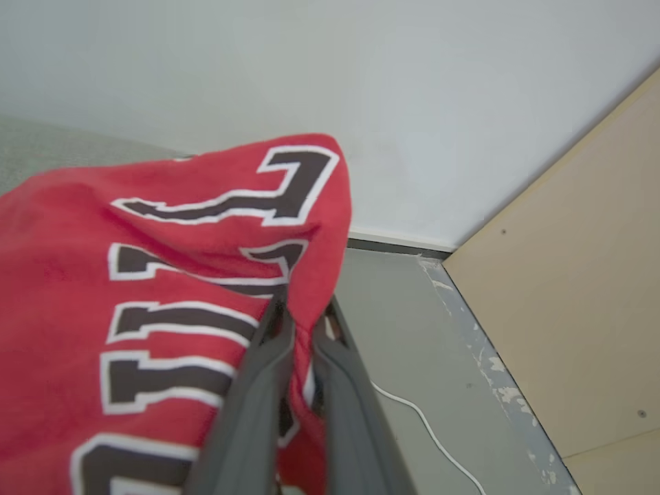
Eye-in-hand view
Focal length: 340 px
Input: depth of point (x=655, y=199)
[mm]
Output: around 529mm
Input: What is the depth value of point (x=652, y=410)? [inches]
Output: around 19in
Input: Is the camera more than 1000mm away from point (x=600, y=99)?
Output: no
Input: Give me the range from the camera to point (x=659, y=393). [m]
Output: around 0.48m
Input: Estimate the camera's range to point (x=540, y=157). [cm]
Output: around 65cm
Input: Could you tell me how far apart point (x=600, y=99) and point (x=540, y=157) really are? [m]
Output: around 0.12m
